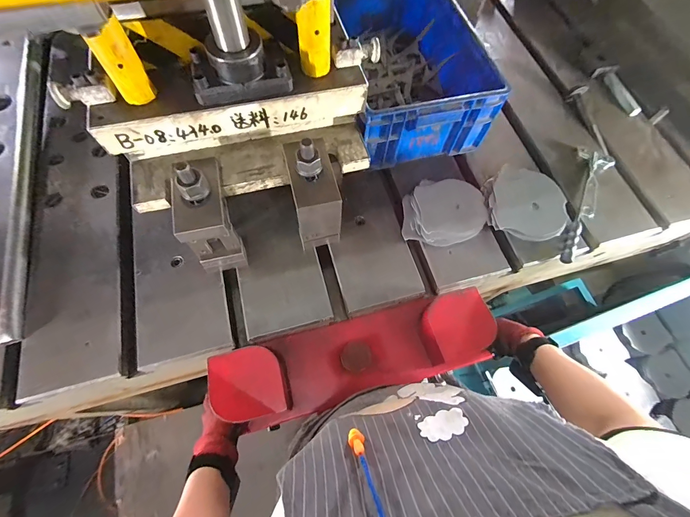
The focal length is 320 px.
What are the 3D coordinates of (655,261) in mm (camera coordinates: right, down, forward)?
(1200, 13, 1250)

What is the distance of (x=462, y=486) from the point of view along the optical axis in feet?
0.760

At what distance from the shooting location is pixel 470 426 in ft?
0.933

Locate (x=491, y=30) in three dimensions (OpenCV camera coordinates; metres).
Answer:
(0.479, -0.747, 1.057)

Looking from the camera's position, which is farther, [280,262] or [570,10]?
[570,10]

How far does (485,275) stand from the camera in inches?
27.97

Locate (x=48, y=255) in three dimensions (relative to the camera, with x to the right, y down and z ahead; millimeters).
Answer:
(-609, -7, 667)

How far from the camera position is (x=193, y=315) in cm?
65.8

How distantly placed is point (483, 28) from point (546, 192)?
709 mm

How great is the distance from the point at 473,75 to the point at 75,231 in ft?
3.101

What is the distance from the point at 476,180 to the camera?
0.822 meters

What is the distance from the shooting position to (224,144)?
0.646 m

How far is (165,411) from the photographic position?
47.55 inches

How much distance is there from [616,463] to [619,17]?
1.641 m

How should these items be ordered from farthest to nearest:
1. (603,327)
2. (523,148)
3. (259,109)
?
(603,327) → (523,148) → (259,109)

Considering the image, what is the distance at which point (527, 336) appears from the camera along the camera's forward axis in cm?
56.9

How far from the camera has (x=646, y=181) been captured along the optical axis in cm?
84.9

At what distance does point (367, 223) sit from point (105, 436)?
69.40 inches

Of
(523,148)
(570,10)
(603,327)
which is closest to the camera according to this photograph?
(523,148)

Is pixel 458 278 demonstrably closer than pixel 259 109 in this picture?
No

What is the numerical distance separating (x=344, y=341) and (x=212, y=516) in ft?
1.103

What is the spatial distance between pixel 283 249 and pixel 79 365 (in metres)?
0.440

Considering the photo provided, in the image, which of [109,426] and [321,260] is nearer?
[321,260]
